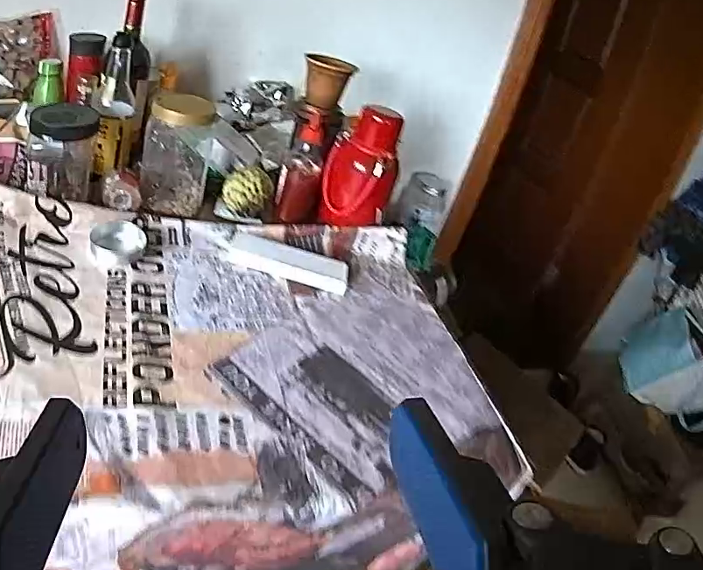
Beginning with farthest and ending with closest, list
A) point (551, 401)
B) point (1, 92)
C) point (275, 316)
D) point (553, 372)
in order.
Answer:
point (553, 372) > point (551, 401) > point (1, 92) > point (275, 316)

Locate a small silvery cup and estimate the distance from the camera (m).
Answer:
[120,239], 0.608 m

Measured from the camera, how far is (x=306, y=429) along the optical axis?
0.49 m

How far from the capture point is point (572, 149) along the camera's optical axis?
1798 millimetres

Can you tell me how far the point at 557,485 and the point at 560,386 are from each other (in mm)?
396

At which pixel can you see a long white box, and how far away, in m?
[291, 263], 0.688 m

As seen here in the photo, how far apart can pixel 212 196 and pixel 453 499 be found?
753mm

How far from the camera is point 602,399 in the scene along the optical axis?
5.668 ft

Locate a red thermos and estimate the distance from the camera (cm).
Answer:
(361, 180), 73.4 cm

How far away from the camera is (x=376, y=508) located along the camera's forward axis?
461mm

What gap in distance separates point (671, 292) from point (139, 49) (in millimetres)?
1570

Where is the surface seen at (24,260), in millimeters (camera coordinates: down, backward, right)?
(-28, -535, -373)

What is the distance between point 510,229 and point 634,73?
795mm

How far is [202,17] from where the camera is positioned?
0.82m

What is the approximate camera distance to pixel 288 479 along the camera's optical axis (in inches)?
17.37

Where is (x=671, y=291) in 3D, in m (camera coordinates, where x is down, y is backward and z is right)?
(0.027, -1.470, 1.012)

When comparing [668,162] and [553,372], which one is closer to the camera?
[668,162]

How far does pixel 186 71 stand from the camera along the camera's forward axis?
0.87 meters

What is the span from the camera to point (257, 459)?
448 mm

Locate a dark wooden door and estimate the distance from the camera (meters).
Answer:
(615, 101), 1.620 meters

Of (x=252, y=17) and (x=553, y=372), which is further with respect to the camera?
(x=553, y=372)
